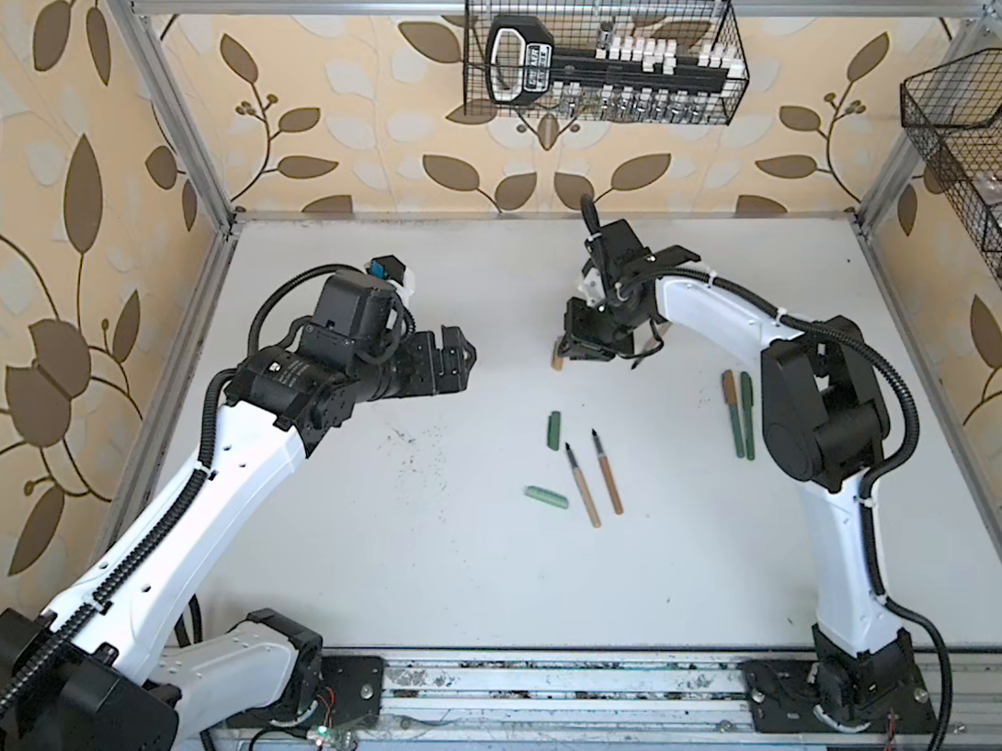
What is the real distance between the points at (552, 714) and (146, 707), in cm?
47.3
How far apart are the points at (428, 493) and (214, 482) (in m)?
0.48
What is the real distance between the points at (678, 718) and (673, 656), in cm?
6.0
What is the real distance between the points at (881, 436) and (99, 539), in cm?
96.9
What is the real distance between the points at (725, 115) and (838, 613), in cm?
61.0
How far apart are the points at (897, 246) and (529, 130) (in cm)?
69.2
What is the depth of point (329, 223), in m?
1.25
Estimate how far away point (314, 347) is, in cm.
58.3
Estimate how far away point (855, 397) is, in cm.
59.6
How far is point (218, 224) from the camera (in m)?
1.28
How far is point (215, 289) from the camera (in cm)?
117.2
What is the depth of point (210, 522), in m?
0.45
